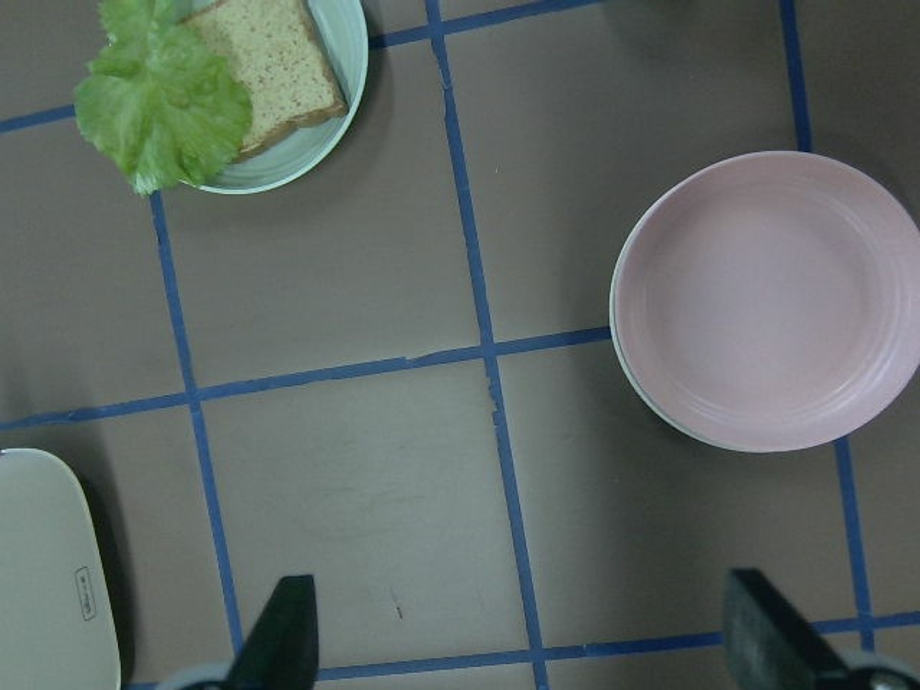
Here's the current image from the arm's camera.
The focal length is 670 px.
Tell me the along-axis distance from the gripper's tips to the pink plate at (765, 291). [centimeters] That'd be 32.5 centimeters.
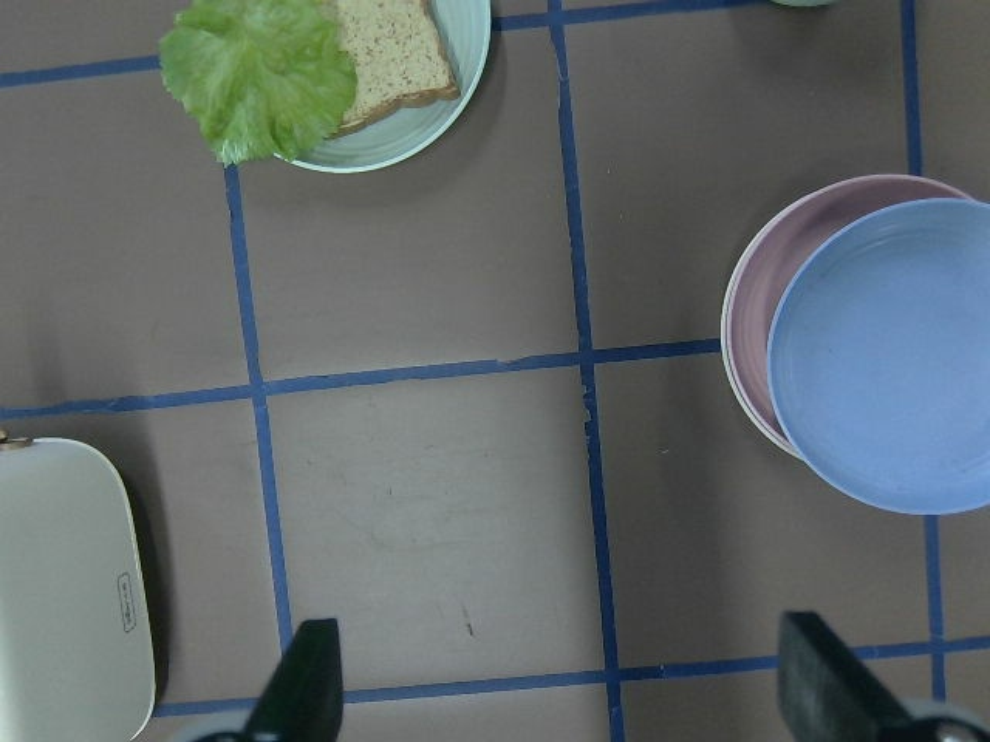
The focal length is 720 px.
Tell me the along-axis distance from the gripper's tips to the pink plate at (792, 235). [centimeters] That'd be 35.1 centimeters.
